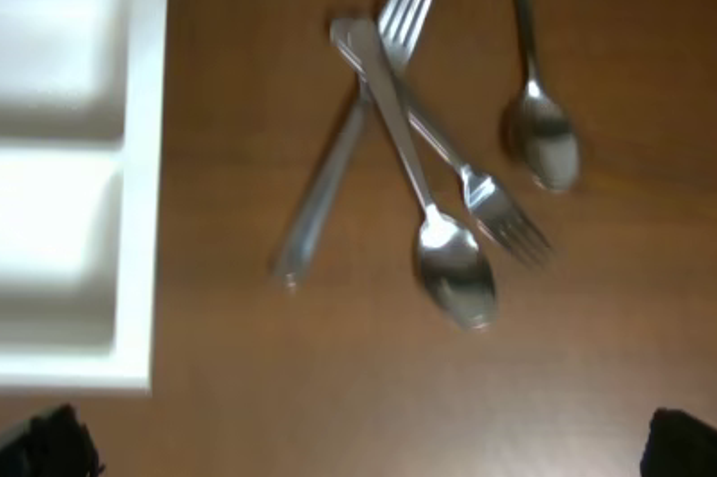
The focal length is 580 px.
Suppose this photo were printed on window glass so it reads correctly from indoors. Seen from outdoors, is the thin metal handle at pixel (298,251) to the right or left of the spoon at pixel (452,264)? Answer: Right.
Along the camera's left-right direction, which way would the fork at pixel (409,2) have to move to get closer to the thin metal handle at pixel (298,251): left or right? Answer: Left.
